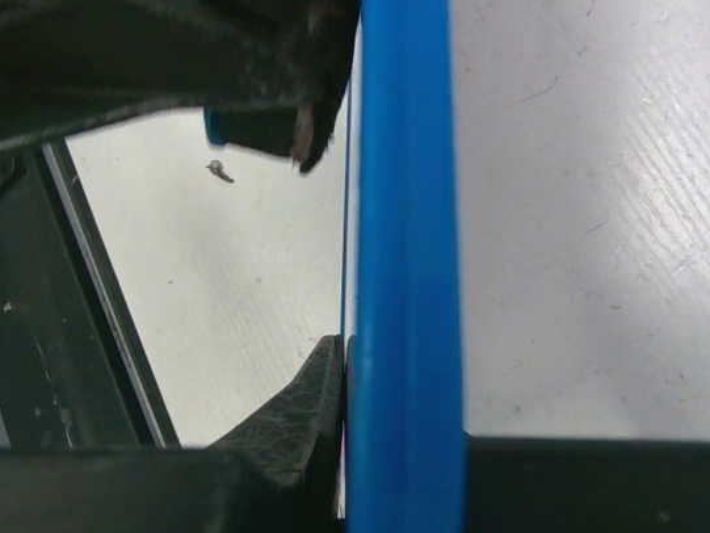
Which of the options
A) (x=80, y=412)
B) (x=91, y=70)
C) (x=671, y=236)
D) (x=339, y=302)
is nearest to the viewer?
(x=91, y=70)

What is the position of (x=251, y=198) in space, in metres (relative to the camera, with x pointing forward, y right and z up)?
(0.345, -0.062, 0.040)

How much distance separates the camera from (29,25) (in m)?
0.083

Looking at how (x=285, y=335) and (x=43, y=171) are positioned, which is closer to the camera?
(x=285, y=335)

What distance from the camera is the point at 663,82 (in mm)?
241

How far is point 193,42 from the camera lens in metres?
0.082

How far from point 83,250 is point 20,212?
0.255 feet

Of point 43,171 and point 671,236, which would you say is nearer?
point 671,236

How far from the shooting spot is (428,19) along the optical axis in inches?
2.89

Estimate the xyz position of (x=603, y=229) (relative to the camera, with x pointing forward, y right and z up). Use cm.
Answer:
(25.0, 11.0, 1.6)

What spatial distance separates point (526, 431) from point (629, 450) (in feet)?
0.804

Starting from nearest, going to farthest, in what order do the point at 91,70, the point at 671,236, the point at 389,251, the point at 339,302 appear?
the point at 389,251
the point at 91,70
the point at 671,236
the point at 339,302

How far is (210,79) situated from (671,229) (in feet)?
0.705

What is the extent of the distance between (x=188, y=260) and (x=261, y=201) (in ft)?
0.222

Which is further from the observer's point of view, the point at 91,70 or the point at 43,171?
the point at 43,171

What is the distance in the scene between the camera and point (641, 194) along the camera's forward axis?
0.243 metres

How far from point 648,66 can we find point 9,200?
458mm

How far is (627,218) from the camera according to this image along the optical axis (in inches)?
9.65

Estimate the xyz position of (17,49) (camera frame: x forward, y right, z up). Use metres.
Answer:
(0.089, -0.052, 0.034)

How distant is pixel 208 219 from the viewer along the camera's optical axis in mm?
361

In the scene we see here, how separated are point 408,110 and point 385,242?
17 millimetres

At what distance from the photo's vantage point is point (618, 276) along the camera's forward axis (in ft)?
0.807

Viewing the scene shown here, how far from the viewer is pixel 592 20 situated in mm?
256
